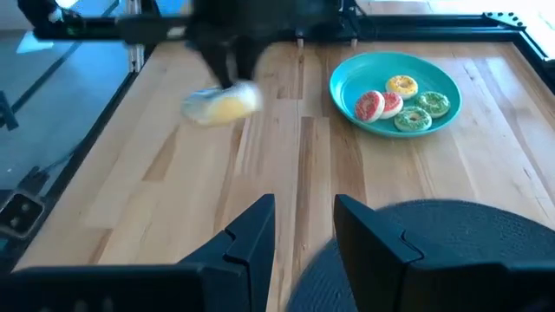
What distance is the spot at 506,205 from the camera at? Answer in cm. 34.1
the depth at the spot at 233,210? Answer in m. 0.355
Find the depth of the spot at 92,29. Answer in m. 0.634
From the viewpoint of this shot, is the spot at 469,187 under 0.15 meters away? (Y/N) N
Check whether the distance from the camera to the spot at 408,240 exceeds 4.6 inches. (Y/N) N
